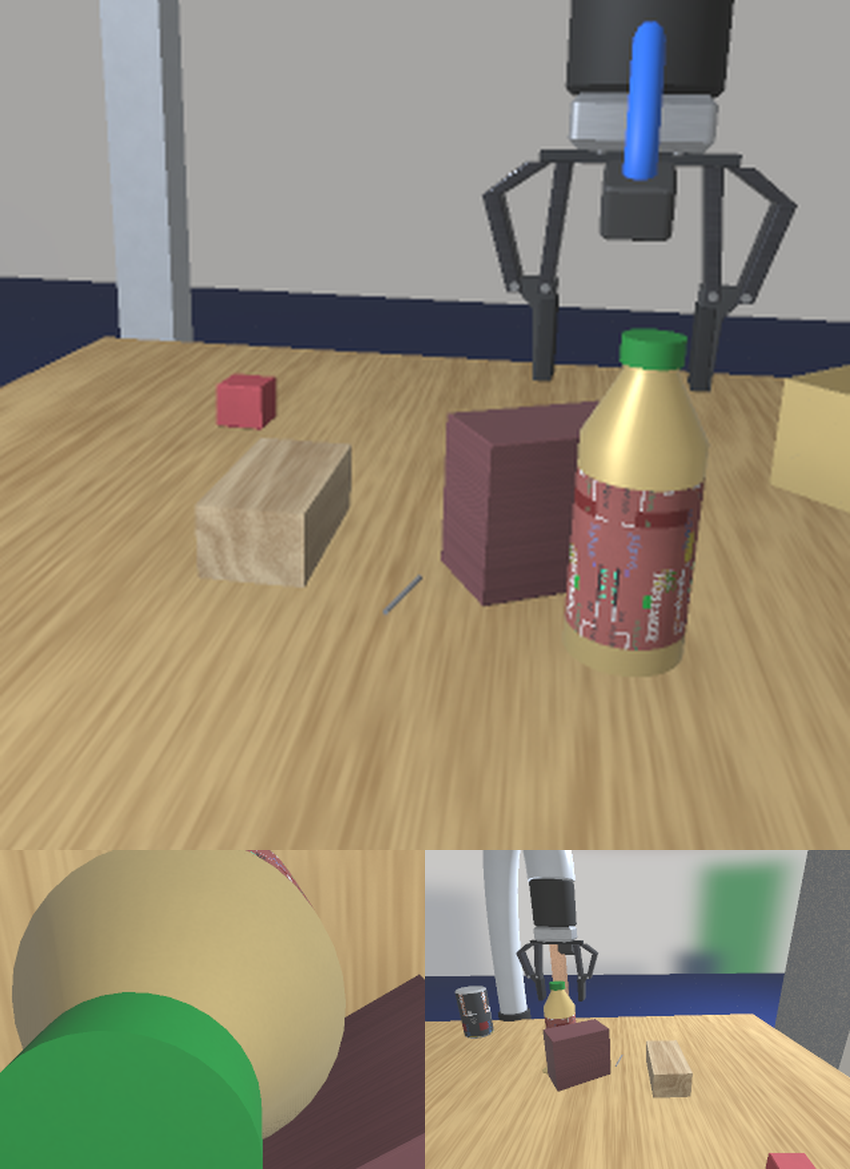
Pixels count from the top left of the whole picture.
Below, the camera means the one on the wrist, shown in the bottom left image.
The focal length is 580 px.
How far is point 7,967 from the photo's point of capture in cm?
22.8

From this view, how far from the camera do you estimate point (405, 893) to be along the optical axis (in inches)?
8.19

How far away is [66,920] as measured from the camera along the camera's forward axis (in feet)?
0.300

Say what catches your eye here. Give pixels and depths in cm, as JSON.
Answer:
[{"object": "bottle", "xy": [151, 1077], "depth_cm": 5.6}]

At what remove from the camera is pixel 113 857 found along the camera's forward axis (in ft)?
0.319

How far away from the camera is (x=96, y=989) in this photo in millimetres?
75

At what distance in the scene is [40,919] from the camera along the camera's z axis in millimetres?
99
